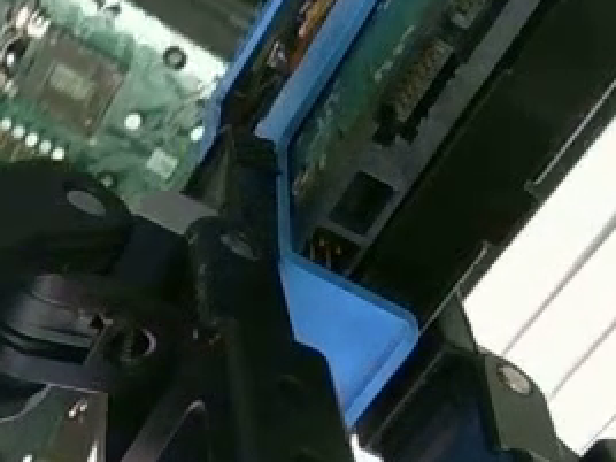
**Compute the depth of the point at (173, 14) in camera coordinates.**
42.4 cm

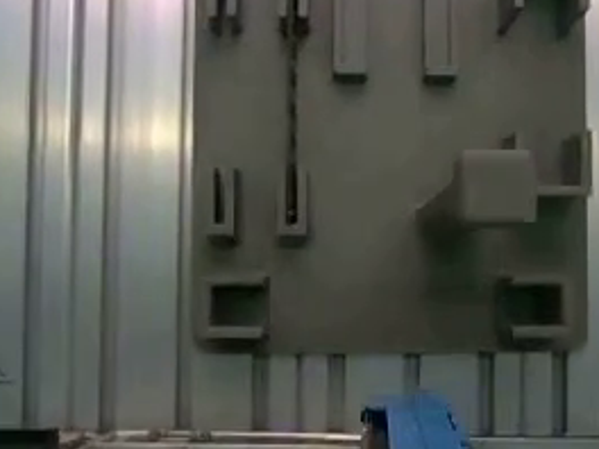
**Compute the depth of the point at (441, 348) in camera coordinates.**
46.9 cm

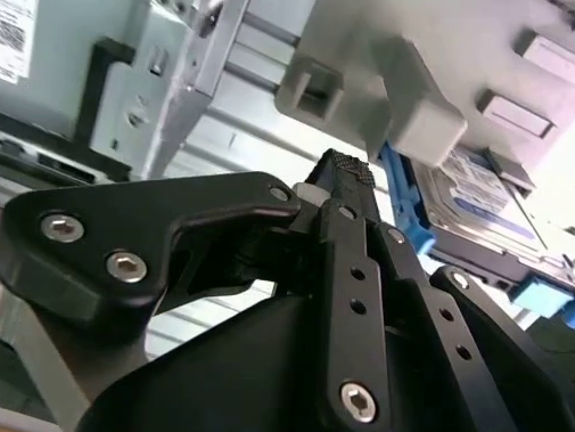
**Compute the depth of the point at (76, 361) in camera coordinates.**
6.7 cm

